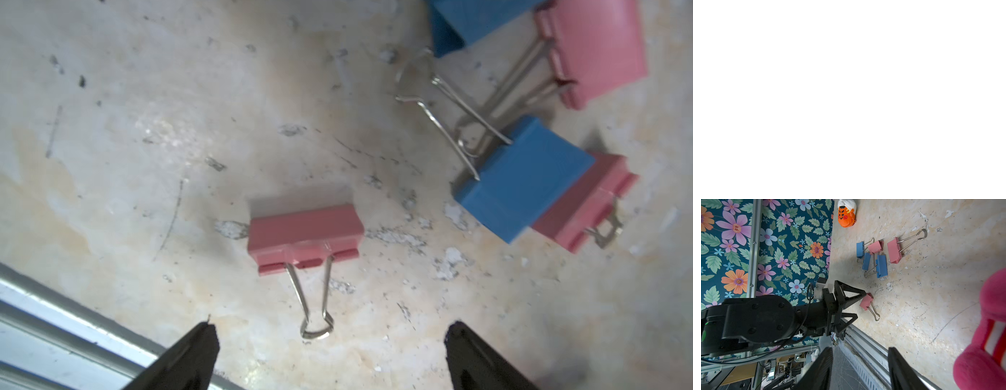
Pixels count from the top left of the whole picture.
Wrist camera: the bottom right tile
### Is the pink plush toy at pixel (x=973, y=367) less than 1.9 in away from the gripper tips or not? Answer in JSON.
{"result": false}

